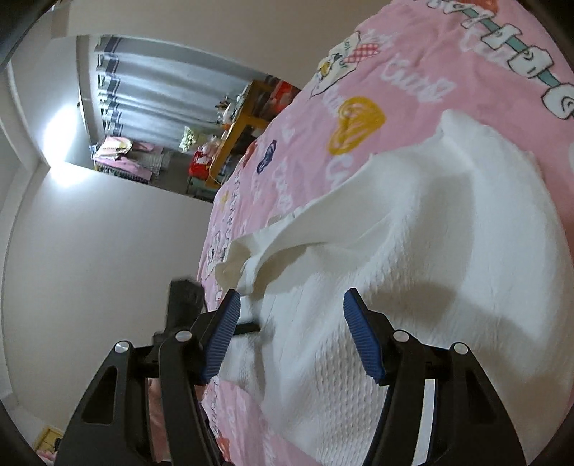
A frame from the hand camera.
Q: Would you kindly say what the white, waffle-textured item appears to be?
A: A cloth garment
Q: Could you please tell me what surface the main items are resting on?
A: A pink cartoon-printed bedsheet
Q: For this image, determine the depth of the pink cartoon-printed bedsheet @ <395, 82>.
A: 0.24 m
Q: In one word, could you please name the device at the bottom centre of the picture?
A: Gripper
